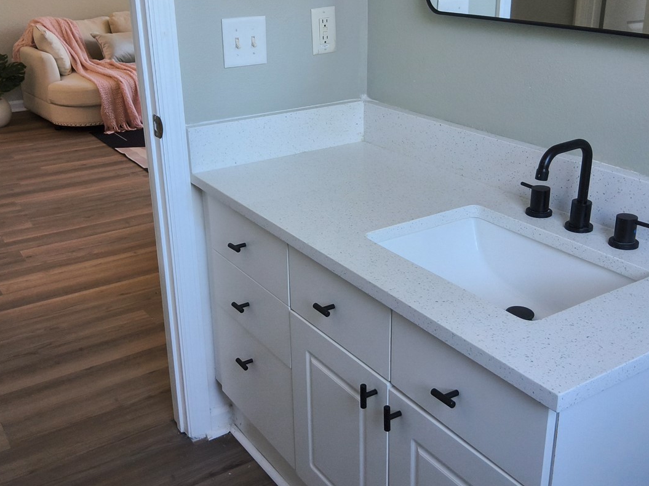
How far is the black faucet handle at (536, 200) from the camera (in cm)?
148.8
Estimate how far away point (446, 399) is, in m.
1.07
